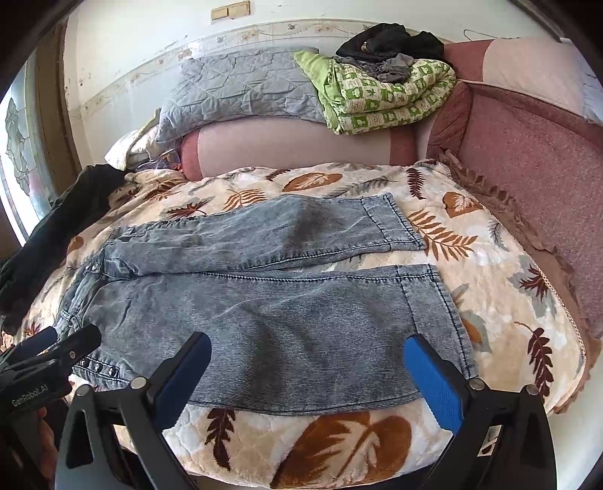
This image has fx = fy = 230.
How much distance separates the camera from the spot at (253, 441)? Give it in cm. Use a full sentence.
In camera coordinates, the spot at (253, 441) has a depth of 15.6 cm.
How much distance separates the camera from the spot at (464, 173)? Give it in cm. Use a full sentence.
In camera coordinates, the spot at (464, 173) has a depth of 49.2 cm.
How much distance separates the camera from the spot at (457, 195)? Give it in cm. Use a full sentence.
In camera coordinates, the spot at (457, 195) has a depth of 46.2 cm.
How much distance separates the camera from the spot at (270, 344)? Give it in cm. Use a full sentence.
In camera coordinates, the spot at (270, 344) has a depth of 21.3 cm.
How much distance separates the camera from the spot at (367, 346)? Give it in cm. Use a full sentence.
In camera coordinates, the spot at (367, 346) has a depth of 20.8 cm.
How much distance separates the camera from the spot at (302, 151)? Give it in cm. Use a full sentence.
In camera coordinates, the spot at (302, 151) has a depth of 63.3 cm.
